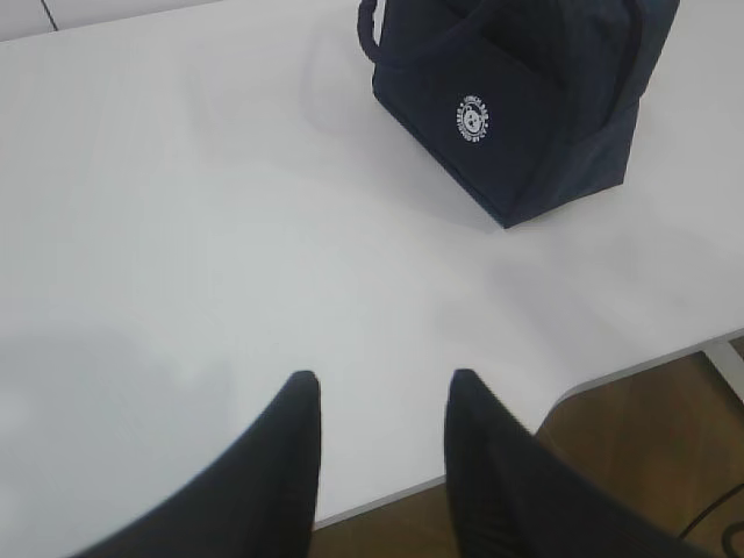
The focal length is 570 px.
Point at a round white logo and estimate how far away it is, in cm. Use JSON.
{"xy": [474, 120], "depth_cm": 42.9}
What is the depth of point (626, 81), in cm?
36.6
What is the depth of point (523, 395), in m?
0.374
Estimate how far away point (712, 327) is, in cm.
40.6
